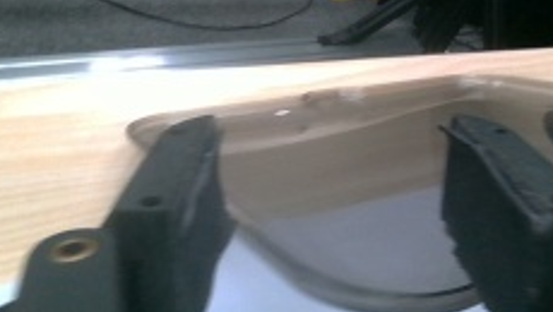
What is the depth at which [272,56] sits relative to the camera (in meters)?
1.274

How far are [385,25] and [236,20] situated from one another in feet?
1.302

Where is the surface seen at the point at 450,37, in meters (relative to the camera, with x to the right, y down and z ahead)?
(0.469, -0.321, 1.378)

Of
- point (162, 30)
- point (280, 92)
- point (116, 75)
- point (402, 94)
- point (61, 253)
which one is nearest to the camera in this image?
point (61, 253)

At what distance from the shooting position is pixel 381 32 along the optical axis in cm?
144.1

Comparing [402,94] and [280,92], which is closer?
[280,92]

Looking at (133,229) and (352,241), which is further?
(352,241)

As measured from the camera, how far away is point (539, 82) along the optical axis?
364 mm

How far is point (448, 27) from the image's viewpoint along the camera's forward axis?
1.360 m

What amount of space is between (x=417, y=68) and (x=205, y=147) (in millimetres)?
268

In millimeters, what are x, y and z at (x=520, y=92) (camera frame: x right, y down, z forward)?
(167, -44, 352)

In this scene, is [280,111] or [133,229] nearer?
[133,229]

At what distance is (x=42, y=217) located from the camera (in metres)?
0.197

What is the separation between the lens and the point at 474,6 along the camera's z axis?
1318 mm

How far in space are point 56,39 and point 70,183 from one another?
101.0cm

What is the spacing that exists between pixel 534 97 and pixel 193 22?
3.390ft

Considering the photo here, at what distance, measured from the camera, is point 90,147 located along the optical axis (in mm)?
220

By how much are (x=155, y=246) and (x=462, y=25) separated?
1.425m

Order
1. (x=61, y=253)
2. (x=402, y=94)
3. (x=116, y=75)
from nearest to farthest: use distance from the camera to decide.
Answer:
(x=61, y=253) → (x=116, y=75) → (x=402, y=94)

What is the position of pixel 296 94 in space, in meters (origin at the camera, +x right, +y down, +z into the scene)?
(0.011, -0.034, 0.283)

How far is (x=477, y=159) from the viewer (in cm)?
8.9

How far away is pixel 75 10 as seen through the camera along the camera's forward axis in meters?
1.165

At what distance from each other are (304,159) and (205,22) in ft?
3.575
